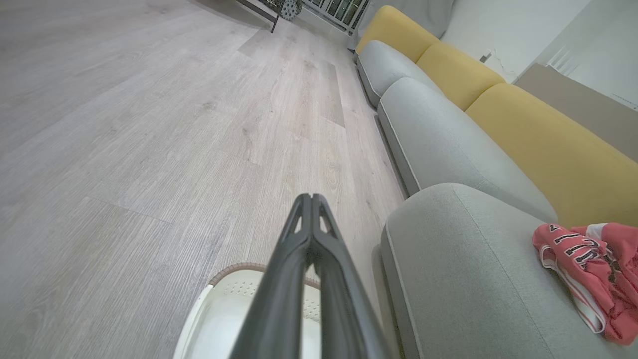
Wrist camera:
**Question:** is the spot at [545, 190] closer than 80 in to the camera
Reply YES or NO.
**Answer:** YES

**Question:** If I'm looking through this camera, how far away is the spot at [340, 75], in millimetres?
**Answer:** 2166 mm

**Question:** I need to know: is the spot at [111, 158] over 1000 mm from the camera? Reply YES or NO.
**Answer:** NO

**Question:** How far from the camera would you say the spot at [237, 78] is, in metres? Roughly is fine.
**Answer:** 1.21 m

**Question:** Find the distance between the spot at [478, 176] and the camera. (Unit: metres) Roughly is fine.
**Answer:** 0.86 m

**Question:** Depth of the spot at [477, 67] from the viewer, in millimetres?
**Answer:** 1865 mm

